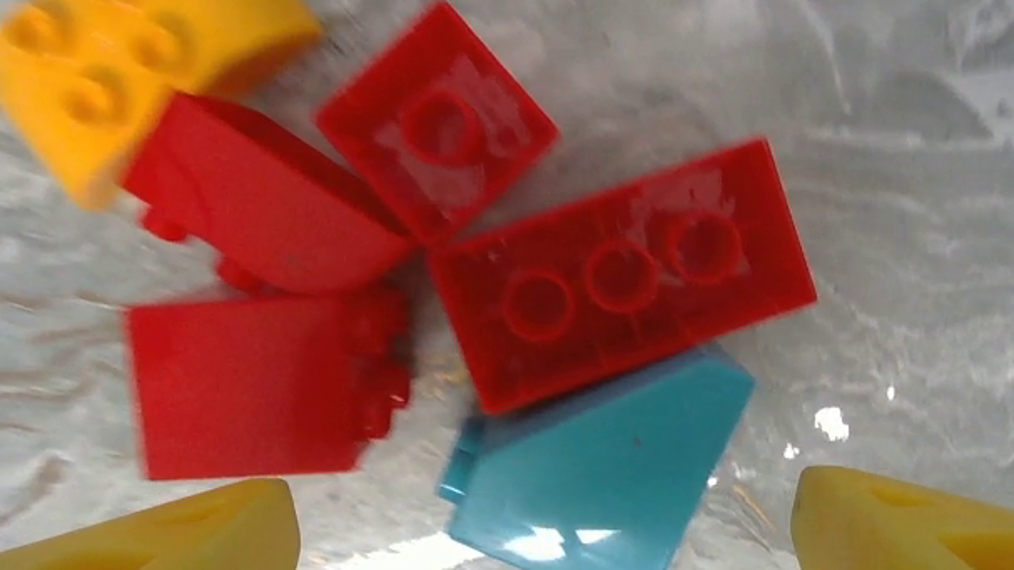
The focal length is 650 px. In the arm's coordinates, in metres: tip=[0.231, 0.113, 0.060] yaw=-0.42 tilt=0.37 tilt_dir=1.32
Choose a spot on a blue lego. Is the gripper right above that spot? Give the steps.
Blue lego: pixel (577, 490)
Spot straight below the gripper: (550, 454)
Error right in the picture ≈ 0.004 m
Error up in the picture ≈ -0.007 m
Picture right, in the arm's axes = (cos(yaw), sin(yaw)) = (cos(-0.42), sin(-0.42)) = (0.913, -0.408)
Picture up, in the arm's axes = (-sin(yaw), cos(yaw)) = (0.408, 0.913)
Move = error right * picture right + error up * picture up = 0.004 * (0.913, -0.408) + (-0.007) * (0.408, 0.913) = (0.001, -0.008) m
Goal = tip + move = (0.231, 0.113) + (0.001, -0.008) = (0.232, 0.105) m
Distance to move = sqrt(0.001^2 + (-0.008)^2) = 0.008 m
Lined up (within 0.02 m)? 0.008 < 0.02, so yes
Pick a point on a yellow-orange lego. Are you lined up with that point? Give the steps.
Yellow-orange lego: pixel (179, 4)
Spot straight below the gripper: (550, 454)
Error right in the picture ≈ -0.066 m
Error up in the picture ≈ 0.080 m
Picture right, in the arm's axes = (cos(yaw), sin(yaw)) = (cos(-0.42), sin(-0.42)) = (0.913, -0.408)
Picture up, in the arm's axes = (-sin(yaw), cos(yaw)) = (0.408, 0.913)
Move = error right * picture right + error up * picture up = -0.066 * (0.913, -0.408) + 0.080 * (0.408, 0.913) = (-0.028, 0.100) m
Goal = tip + move = (0.231, 0.113) + (-0.028, 0.100) = (0.203, 0.213) m
Distance to move = sqrt((-0.028)^2 + 0.100^2) = 0.104 m
Lined up (within 0.02 m)? 0.104 >= 0.02, so no
